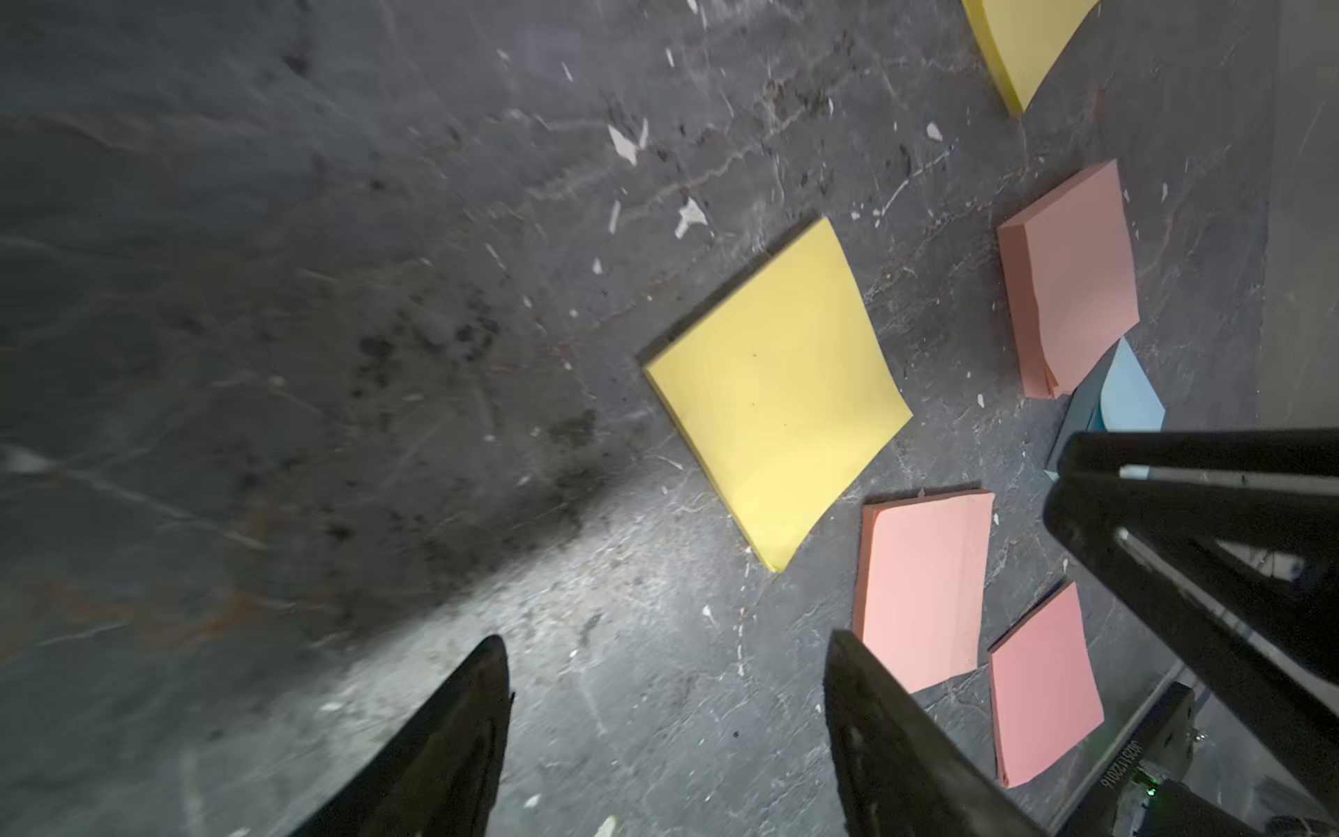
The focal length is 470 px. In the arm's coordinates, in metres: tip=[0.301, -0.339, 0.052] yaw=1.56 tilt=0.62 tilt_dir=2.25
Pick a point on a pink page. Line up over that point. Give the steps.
Pink page: at (927, 536)
Spot straight below the gripper: (604, 589)
Offset right in the image ≈ 0.132 m
Offset up in the image ≈ -0.008 m, ignoring height (the point only appears above the landing spot because of the viewpoint)
Image right, in the arm's axes = (cos(yaw), sin(yaw)) = (cos(1.56), sin(1.56)) = (0.011, 1.000)
Image up, in the arm's axes = (-sin(yaw), cos(yaw)) = (-1.000, 0.011)
Move = offset right × image right + offset up × image up = 0.132 × (0.011, 1.000) + (-0.008) × (-1.000, 0.011) = (0.009, 0.132) m
Target = tip + move = (0.301, -0.339) + (0.009, 0.132) = (0.310, -0.207) m
Length of the move = √(0.009² + 0.132²) = 0.132 m
Already lined up (within 0.02 m)? 0.132 ≥ 0.02, so no
